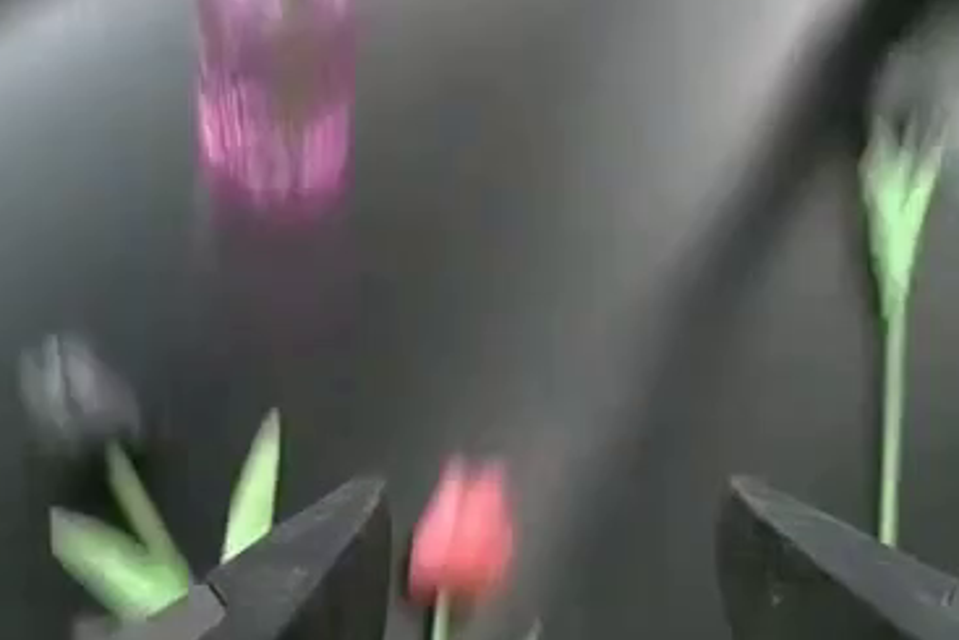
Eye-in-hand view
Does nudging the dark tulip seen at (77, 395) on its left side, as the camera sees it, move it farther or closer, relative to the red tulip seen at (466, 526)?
closer
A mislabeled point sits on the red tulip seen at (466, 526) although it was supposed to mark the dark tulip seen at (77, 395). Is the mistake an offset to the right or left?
right
